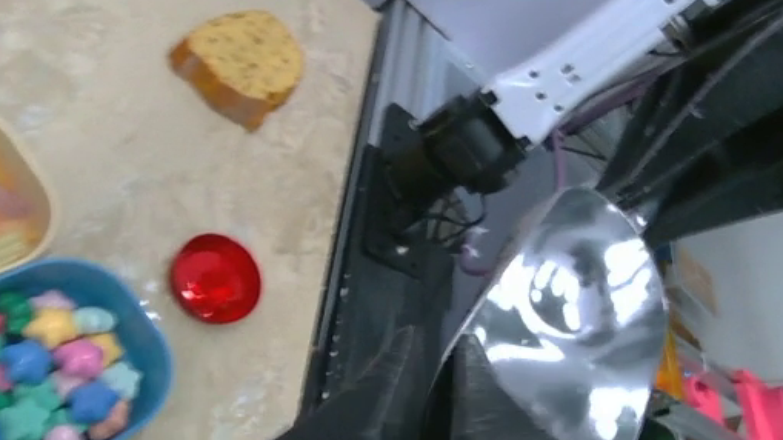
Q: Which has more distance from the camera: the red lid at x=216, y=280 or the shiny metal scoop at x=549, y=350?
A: the red lid
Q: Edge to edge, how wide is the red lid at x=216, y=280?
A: 2.5 inches
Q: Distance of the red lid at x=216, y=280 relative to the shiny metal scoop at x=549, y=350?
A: 12.7 inches
